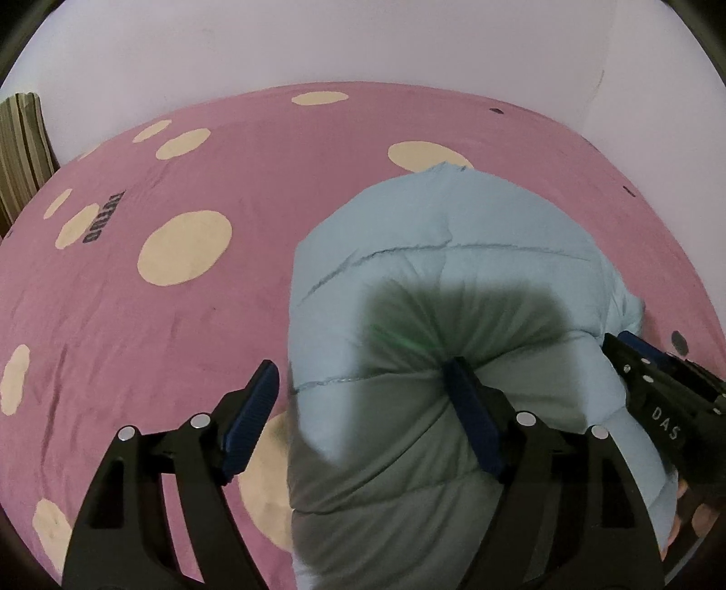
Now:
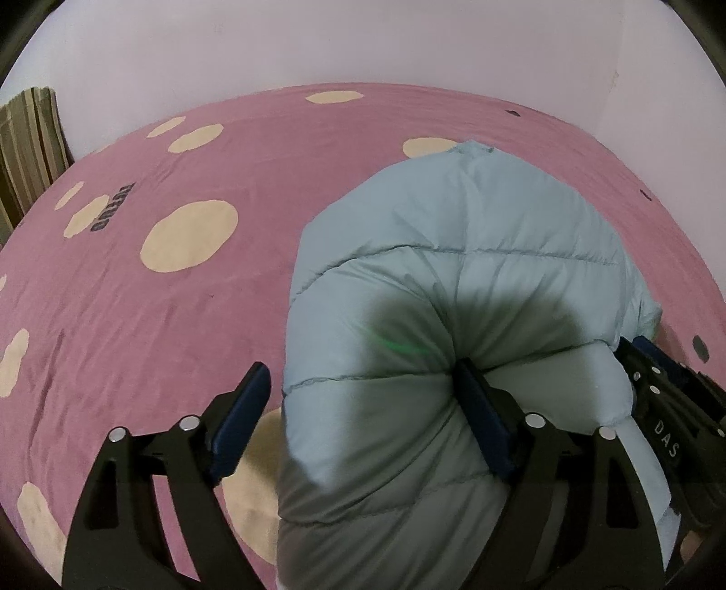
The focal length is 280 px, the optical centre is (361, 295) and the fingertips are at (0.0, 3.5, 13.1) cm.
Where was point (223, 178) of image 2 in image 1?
[214, 187]
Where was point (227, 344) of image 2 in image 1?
[233, 354]
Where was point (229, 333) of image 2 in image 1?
[235, 344]
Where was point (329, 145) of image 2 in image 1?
[317, 152]
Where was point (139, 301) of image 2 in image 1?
[142, 314]
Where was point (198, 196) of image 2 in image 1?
[191, 206]
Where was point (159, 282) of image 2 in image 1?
[160, 294]
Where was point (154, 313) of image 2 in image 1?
[159, 326]
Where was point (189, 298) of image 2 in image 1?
[193, 310]
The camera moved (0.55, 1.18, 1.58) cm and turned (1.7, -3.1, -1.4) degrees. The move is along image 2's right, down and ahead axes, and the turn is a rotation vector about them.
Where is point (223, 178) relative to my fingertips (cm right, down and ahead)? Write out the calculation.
In image 1: (214, 187)
Lens distortion: significant, but it mostly cancels in the depth
Corrected for the turn = (214, 187) rotated by (-1.7, 3.1, 1.4) degrees = (237, 196)
Parallax in y = 196 - 178 = 18 px
Pixels from centre = 196 - 295 = -99 px
Depth = (focal length * move down - pixels from centre * move ahead) / parallax = (280 * 1.18 - (-99) * 1.58) / 18 = (330.4 - (-156.42)) / 18 = 486.82 / 18 = 27.0 cm
Right of the camera ≈ -15.7 cm
Down from the camera ≈ -13.2 cm
From the fingertips = (right, down, depth) - fingertips = (-15.7, -13.2, 27.0) - (0.0, 3.5, 13.1) = (-15.7, -16.7, 13.9) cm
If I closed now, would that point be between the fingertips? no
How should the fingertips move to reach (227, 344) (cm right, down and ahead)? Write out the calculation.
In image 1: (233, 354)
Lens distortion: small
Corrected for the turn = (233, 354) rotated by (-1.7, 3.1, 1.4) degrees = (249, 358)
Parallax in x = 249 - 227 = 22 px
Pixels from centre = 249 - 361 = -112 px
Depth = (focal length * move right - pixels from centre * move ahead) / parallax = (280 * 0.55 - (-112) * 1.58) / 22 = (154 - (-176.96)) / 22 = 330.96 / 22 = 15.0 cm
Right of the camera ≈ -7.9 cm
Down from the camera ≈ 2.9 cm
From the fingertips = (right, down, depth) - fingertips = (-7.9, 2.9, 15.0) - (0.0, 3.5, 13.1) = (-7.9, -0.6, 1.9) cm
If I closed now, would that point be between the fingertips? no
